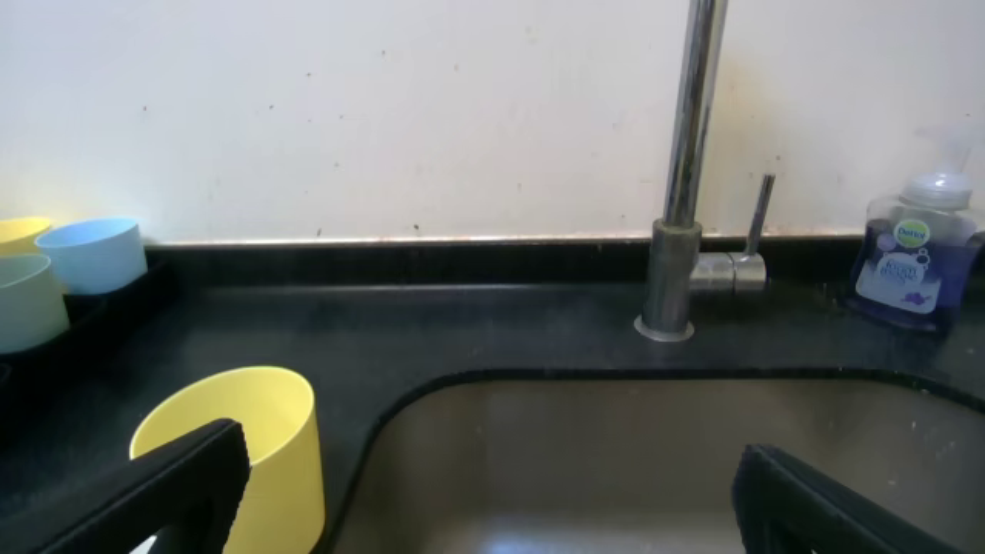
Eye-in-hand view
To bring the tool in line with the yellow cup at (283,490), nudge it left.
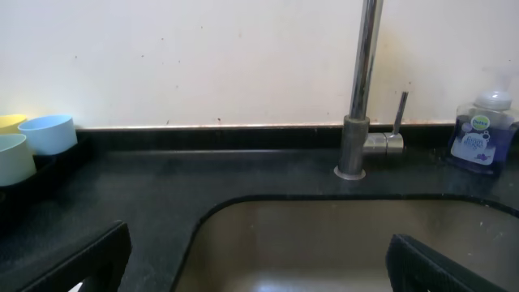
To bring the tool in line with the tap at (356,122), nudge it right.
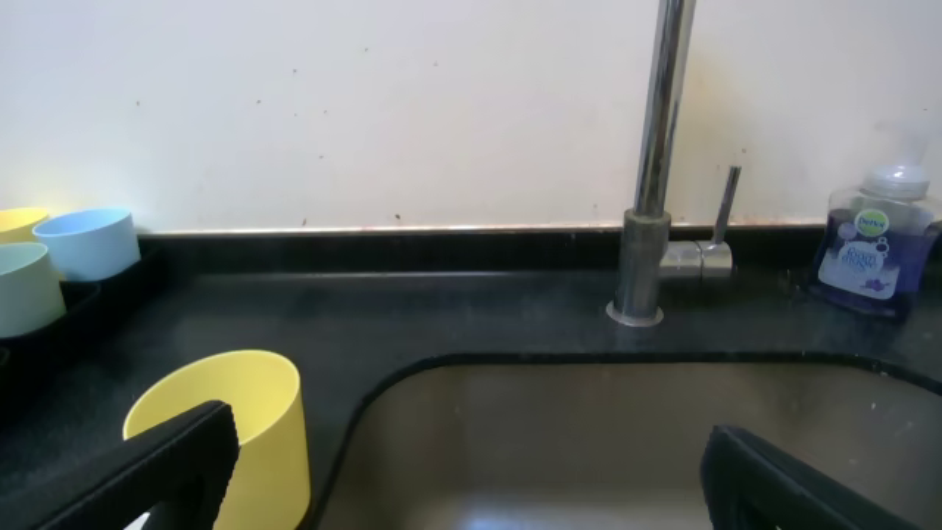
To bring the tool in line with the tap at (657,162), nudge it right.
